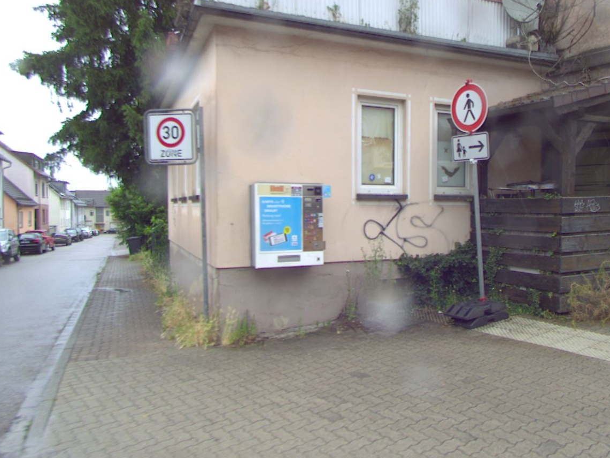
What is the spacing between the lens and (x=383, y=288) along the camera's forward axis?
24.0 feet

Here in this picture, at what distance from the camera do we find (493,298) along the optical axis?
7498mm

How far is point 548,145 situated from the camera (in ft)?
28.7

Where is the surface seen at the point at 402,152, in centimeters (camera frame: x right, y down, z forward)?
(145, -109, 786)

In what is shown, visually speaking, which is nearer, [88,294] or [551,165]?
[551,165]

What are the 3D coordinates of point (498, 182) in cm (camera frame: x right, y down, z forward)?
(315, -72, 852)

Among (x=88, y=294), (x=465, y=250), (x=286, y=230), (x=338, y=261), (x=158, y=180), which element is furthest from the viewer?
(x=158, y=180)

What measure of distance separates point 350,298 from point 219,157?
257cm

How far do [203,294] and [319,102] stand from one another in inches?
123

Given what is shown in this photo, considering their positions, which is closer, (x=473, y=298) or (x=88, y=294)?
(x=473, y=298)

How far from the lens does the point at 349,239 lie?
7431 mm

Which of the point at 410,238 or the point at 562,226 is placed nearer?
the point at 562,226

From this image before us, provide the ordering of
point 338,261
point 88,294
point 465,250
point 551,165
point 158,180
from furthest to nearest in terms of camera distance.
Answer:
point 158,180 → point 88,294 → point 551,165 → point 465,250 → point 338,261

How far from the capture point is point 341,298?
7363 mm

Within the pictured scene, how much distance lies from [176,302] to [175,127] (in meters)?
3.46

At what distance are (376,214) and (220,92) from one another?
8.86 feet

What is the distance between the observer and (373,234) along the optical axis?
752 centimetres

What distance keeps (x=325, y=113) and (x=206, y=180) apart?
1.83 m

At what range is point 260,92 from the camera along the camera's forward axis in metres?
6.83

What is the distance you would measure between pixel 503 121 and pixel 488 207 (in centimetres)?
124

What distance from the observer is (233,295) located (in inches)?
267

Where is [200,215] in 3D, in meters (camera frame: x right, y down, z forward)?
(-1.53, -0.19, 7.88)

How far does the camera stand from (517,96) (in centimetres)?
670
